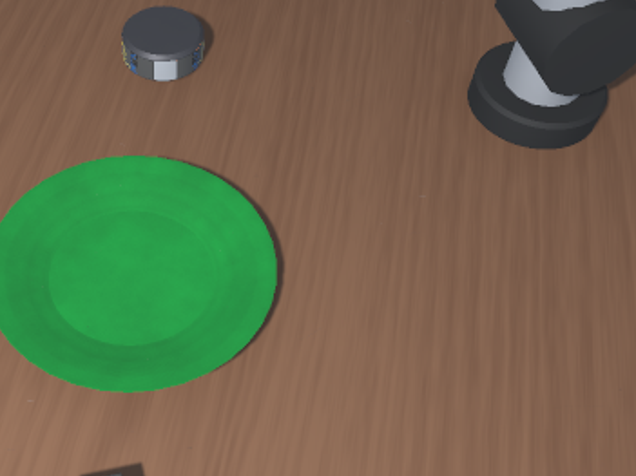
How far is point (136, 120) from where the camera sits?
2.973 ft

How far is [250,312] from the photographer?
0.76 meters

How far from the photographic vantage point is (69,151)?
2.855 feet

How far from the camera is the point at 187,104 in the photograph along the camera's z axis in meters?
0.93
